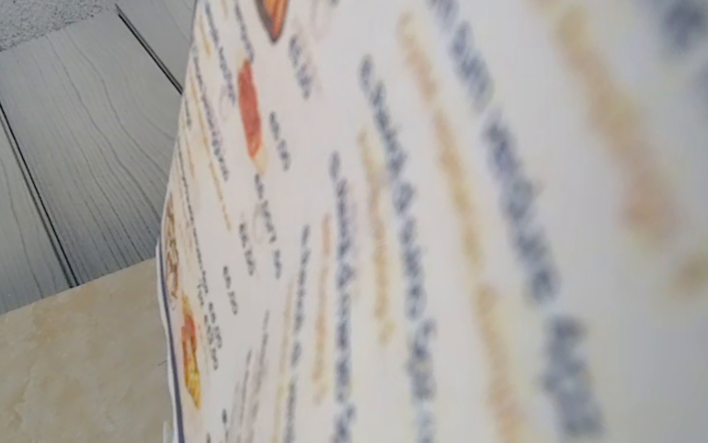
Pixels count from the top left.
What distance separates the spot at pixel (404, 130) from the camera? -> Maybe 6.3 cm.
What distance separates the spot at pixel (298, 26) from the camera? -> Maybe 8.8 cm.
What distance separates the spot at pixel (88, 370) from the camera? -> Maybe 49.5 cm.
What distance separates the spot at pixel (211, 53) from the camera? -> Maybe 12.8 cm.
